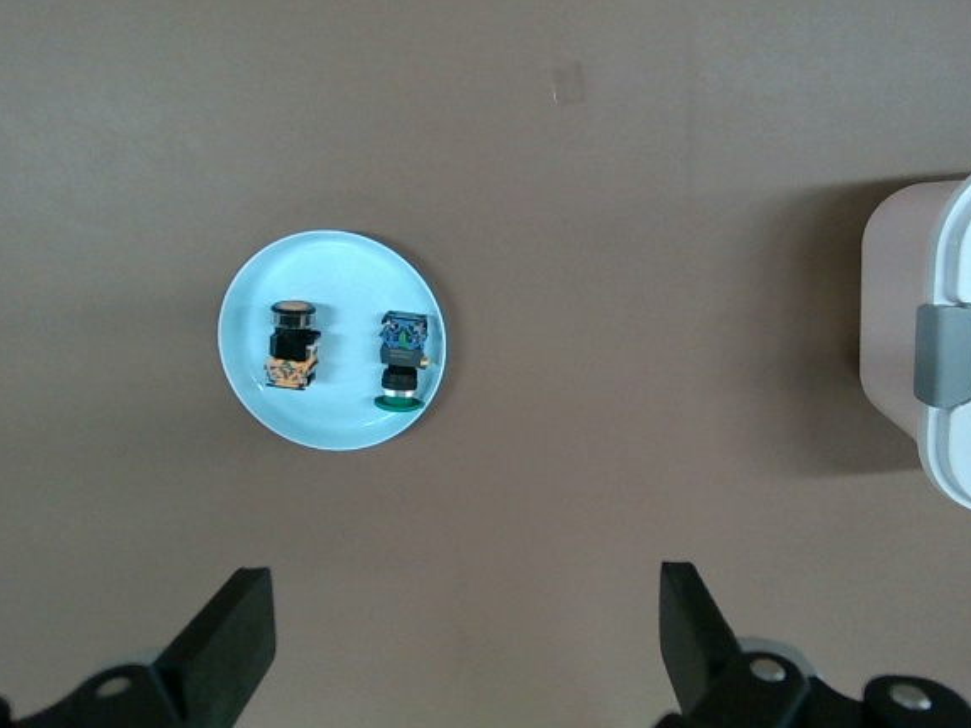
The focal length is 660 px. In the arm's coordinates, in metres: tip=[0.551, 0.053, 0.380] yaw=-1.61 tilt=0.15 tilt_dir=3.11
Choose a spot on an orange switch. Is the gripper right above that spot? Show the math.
Orange switch: pixel (292, 347)
Going straight down, the gripper lands at: (498, 293)
Error right in the image ≈ -0.164 m
Error up in the image ≈ -0.032 m
Image right, in the arm's axes = (cos(yaw), sin(yaw)) = (cos(-1.61), sin(-1.61)) = (-0.039, -0.999)
Image up, in the arm's axes = (-sin(yaw), cos(yaw)) = (0.999, -0.039)
Move = error right · image right + error up · image up = -0.164 · (-0.039, -0.999) + (-0.032) · (0.999, -0.039) = (-0.026, 0.165) m
Target = tip + move = (0.551, 0.053) + (-0.026, 0.165) = (0.525, 0.218) m
Distance to move = √((-0.026)² + 0.165²) = 0.167 m
Lined up (within 0.02 m)? 0.167 ≥ 0.02, so no
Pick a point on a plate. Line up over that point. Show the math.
Plate: pixel (338, 266)
Going straight down, the gripper lands at: (498, 293)
Error right in the image ≈ -0.129 m
Error up in the image ≈ 0.027 m
Image right, in the arm's axes = (cos(yaw), sin(yaw)) = (cos(-1.61), sin(-1.61)) = (-0.039, -0.999)
Image up, in the arm's axes = (-sin(yaw), cos(yaw)) = (0.999, -0.039)
Move = error right · image right + error up · image up = -0.129 · (-0.039, -0.999) + 0.027 · (0.999, -0.039) = (0.032, 0.128) m
Target = tip + move = (0.551, 0.053) + (0.032, 0.128) = (0.583, 0.181) m
Distance to move = √(0.032² + 0.128²) = 0.132 m
Already lined up (within 0.02 m)? 0.132 ≥ 0.02, so no
